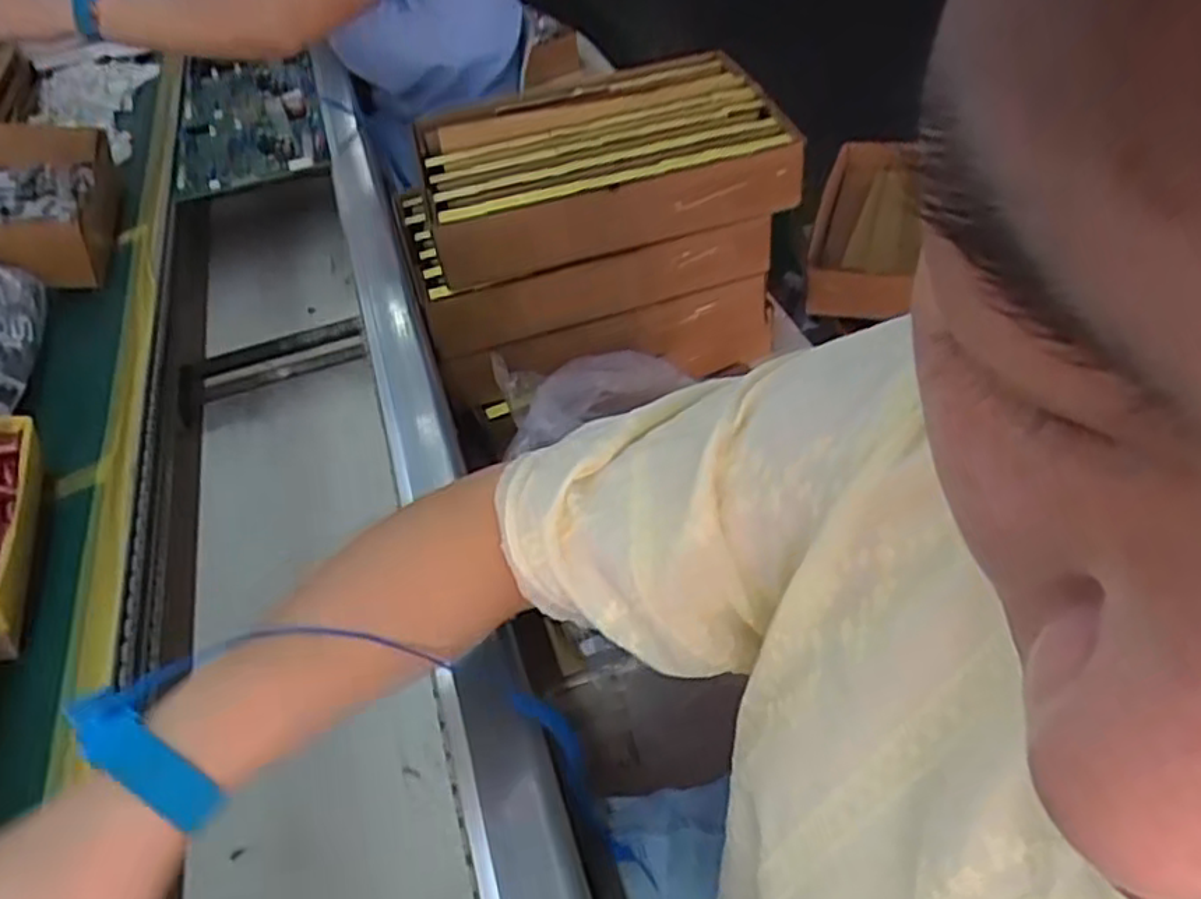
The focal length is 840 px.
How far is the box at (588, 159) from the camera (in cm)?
87.9
